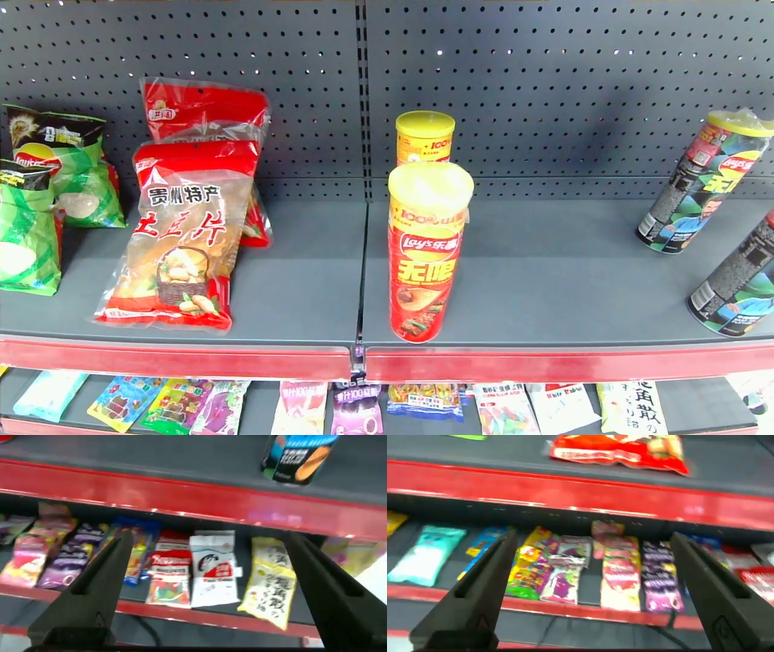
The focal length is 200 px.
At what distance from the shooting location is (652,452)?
0.797 feet

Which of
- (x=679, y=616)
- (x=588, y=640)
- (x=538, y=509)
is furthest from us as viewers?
(x=588, y=640)

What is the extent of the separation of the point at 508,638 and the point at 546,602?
0.41 meters

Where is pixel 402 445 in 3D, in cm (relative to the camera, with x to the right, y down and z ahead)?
(-22.8, -13.3, 25.7)

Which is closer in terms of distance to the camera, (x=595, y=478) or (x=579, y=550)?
(x=595, y=478)

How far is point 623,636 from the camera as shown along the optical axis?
34.72 inches

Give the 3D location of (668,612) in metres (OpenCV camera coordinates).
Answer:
(0.246, 0.179, 0.559)

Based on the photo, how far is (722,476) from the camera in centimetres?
25.5

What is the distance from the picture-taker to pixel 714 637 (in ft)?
0.29

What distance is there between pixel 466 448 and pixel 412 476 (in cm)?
7.4

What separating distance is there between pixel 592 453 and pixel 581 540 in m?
0.45

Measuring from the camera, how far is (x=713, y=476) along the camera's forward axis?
254mm

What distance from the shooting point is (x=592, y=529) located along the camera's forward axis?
0.70 meters

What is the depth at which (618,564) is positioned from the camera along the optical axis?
1.977 ft

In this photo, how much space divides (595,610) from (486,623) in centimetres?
50.5

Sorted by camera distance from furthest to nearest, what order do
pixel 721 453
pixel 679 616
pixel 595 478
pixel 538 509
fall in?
pixel 538 509, pixel 679 616, pixel 721 453, pixel 595 478

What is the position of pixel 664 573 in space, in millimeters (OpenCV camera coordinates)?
(265, 78, 622)

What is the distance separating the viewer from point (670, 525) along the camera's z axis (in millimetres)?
680

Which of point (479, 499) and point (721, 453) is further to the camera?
point (721, 453)

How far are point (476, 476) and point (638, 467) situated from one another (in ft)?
0.66

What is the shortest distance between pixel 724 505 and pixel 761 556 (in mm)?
608

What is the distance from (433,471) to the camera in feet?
0.80

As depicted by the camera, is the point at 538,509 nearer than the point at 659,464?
No
